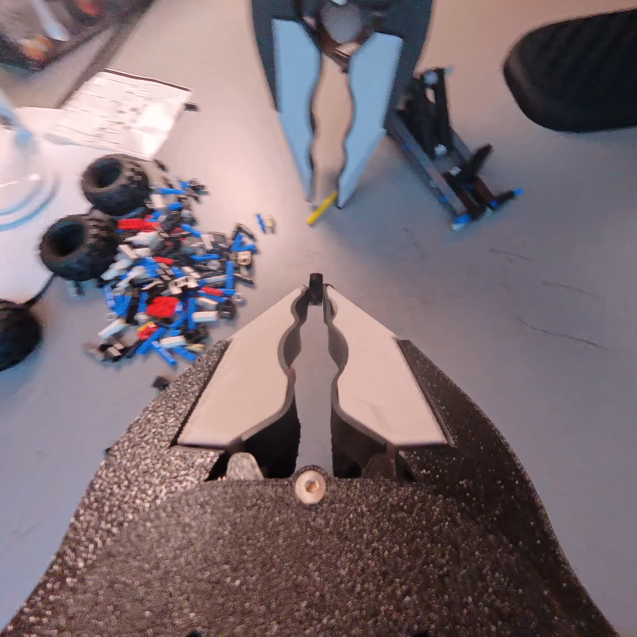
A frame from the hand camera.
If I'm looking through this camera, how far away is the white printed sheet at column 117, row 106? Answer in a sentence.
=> The white printed sheet at column 117, row 106 appears at a camera distance of 287 millimeters.
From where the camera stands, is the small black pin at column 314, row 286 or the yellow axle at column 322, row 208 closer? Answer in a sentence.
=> Between the small black pin at column 314, row 286 and the yellow axle at column 322, row 208, the lens is nearest to the small black pin.
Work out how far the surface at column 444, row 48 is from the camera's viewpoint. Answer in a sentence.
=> In camera coordinates, the surface at column 444, row 48 has a depth of 283 millimeters.
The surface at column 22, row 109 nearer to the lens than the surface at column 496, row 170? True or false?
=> False
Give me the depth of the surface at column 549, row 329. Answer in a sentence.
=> The depth of the surface at column 549, row 329 is 181 millimeters.
